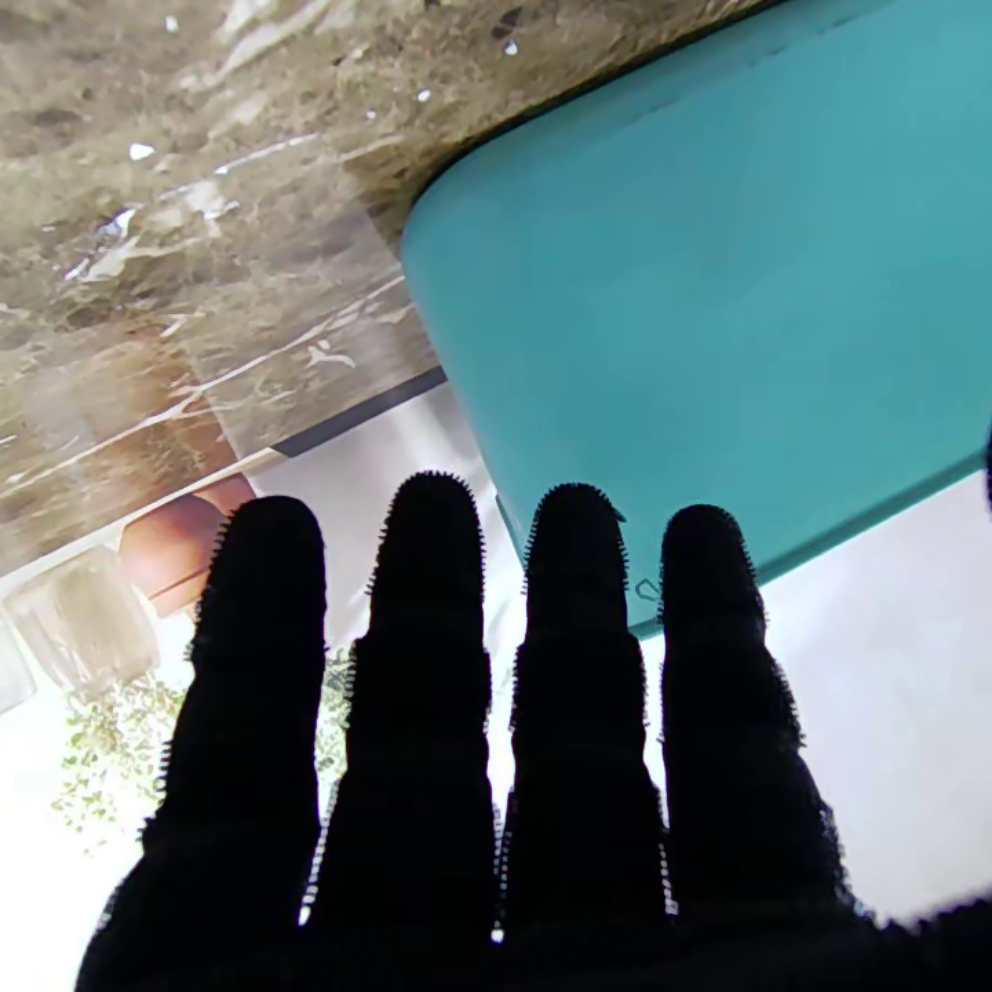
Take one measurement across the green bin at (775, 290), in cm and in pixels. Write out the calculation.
True size ≈ 14.6 cm
Edges: (674, 54), (912, 503)
Apparent size = √((912 - 674)² + (503 - 54)²) = 508 px
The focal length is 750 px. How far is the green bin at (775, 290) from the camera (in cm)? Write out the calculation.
Depth = focal length × true size / apparent size = 750 × 14.6 / 508 = 21.6 cm
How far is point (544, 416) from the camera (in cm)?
21.8
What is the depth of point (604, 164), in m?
0.213
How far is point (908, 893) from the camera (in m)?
0.628
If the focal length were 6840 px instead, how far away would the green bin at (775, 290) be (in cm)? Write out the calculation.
Depth = focal length × true size / apparent size = 6840 × 14.6 / 508 = 196.6 cm
